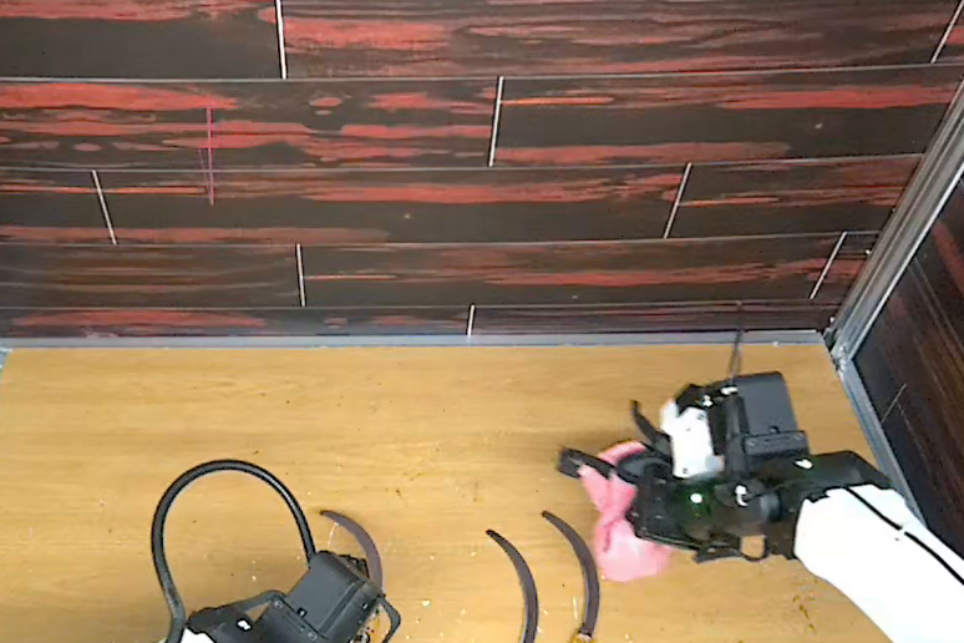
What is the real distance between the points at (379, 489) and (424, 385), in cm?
17.5
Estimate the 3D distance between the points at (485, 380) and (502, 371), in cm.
2.6
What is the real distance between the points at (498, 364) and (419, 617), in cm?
39.0
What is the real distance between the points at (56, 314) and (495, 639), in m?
0.714
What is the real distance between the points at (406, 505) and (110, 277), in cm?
46.8
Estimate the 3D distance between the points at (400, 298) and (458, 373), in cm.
12.5
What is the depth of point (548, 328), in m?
1.263
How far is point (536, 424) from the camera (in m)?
1.138
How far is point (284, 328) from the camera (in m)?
1.250
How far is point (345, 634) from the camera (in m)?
0.694
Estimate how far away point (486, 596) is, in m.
0.986
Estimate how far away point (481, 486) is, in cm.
108.0
